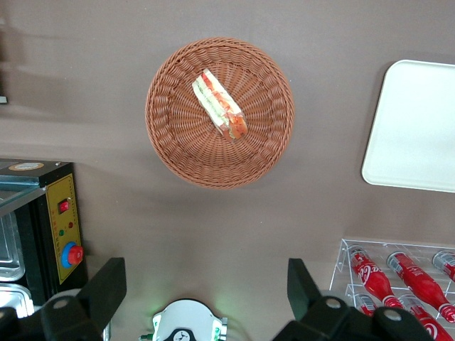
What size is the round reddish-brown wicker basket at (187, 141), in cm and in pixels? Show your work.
Actual span ~ 29.0 cm
Opposite edges: (220, 38), (220, 188)
Apparent span = 188 - 38 = 150 px
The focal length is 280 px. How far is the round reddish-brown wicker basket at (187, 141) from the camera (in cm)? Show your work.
Distance from the camera = focal length * actual span / apparent span = 280 * 29.0 / 150 = 54.1 cm
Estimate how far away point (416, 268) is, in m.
0.630
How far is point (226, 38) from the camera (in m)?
0.502
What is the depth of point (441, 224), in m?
0.657
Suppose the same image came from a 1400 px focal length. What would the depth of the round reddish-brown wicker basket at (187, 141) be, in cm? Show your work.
Distance from the camera = focal length * actual span / apparent span = 1400 * 29.0 / 150 = 270.7 cm
